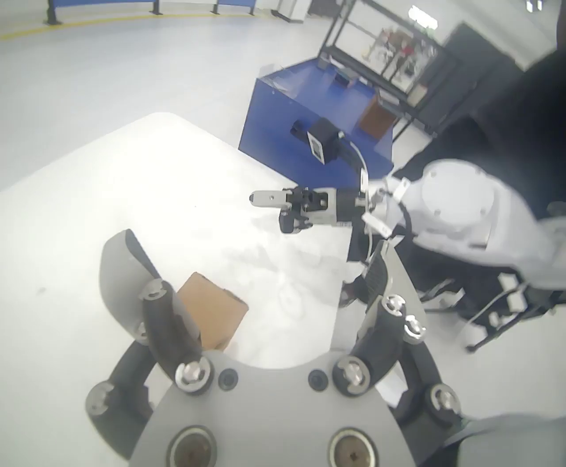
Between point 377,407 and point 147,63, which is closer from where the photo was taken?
point 377,407

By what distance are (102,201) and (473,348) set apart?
209.6cm

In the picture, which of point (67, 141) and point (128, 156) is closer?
point (128, 156)

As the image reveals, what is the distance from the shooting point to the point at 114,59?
1.791 metres

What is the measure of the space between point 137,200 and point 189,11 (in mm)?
4475

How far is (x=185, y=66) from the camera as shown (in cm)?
214.2

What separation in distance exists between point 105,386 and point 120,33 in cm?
343.0

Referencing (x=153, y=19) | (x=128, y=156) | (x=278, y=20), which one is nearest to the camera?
(x=128, y=156)

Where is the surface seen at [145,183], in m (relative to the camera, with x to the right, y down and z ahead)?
(-0.254, -0.099, 0.407)

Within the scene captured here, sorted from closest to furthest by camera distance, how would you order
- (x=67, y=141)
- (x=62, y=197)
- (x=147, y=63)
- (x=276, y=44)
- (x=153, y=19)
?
(x=62, y=197), (x=67, y=141), (x=147, y=63), (x=153, y=19), (x=276, y=44)

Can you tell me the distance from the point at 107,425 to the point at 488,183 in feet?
1.121

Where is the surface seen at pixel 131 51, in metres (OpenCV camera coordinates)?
(-1.423, -1.808, 1.952)

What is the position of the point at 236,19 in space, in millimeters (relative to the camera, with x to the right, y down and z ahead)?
(-714, -4015, 3727)

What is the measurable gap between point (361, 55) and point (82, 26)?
202.44 inches

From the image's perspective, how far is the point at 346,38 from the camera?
4515 millimetres

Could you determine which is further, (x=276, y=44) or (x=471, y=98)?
(x=276, y=44)

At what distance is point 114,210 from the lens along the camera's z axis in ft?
1.168

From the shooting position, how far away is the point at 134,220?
0.360 metres

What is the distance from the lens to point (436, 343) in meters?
1.309

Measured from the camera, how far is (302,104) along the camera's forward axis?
0.513 metres

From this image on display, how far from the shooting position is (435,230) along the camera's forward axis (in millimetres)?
244

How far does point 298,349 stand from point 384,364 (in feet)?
1.014

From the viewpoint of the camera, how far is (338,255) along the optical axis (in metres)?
0.484
